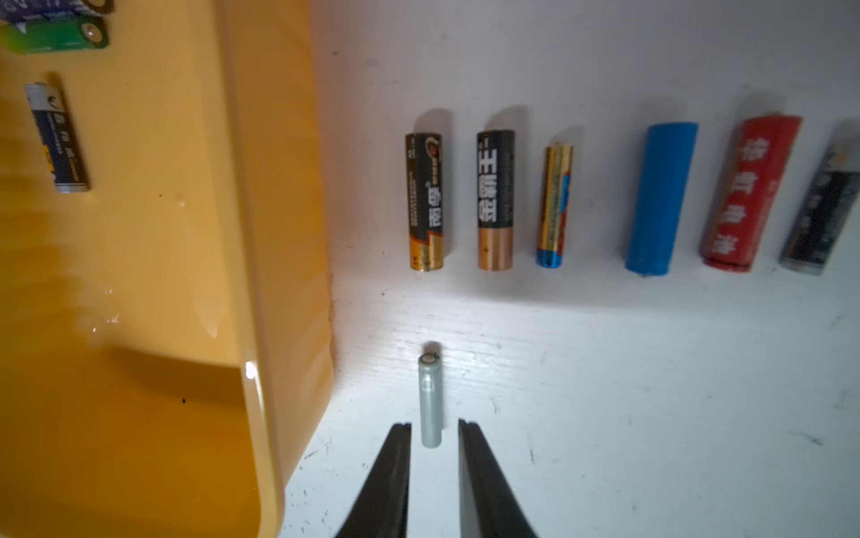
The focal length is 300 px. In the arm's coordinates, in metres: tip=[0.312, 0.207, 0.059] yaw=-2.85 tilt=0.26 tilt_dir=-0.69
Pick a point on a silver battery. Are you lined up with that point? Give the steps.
Silver battery: at (431, 401)
Spot straight below the gripper: (444, 362)
Error right in the image: about -0.005 m
Error up in the image: about -0.017 m
Image right, in the arm's axes = (cos(yaw), sin(yaw)) = (cos(-2.85), sin(-2.85)) = (-0.958, -0.287)
Image up, in the arm's axes = (-sin(yaw), cos(yaw)) = (0.287, -0.958)
Move = error right * image right + error up * image up = -0.005 * (-0.958, -0.287) + (-0.017) * (0.287, -0.958) = (0.000, 0.018) m
New position = tip + move = (0.312, 0.207) + (0.000, 0.018) = (0.312, 0.225) m
Distance to move = sqrt(0.000^2 + 0.018^2) = 0.018 m
Lined up (within 0.02 m)? 0.018 < 0.02, so yes
